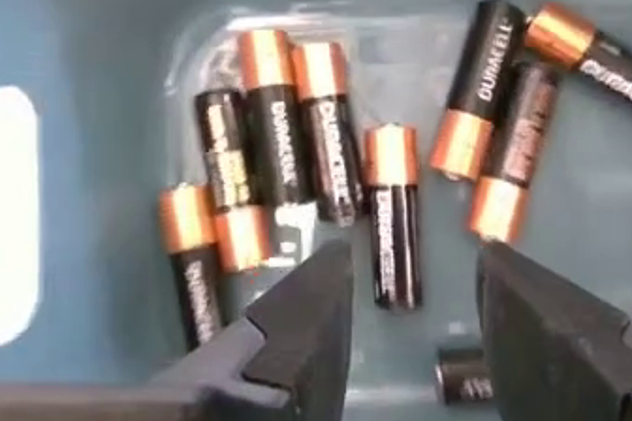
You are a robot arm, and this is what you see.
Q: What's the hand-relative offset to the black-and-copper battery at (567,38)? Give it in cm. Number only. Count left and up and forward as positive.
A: -4.4, 3.2, 7.0
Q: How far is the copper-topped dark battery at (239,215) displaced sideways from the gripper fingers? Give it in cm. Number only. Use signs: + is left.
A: 4.4
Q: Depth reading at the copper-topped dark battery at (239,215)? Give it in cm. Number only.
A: 16.4
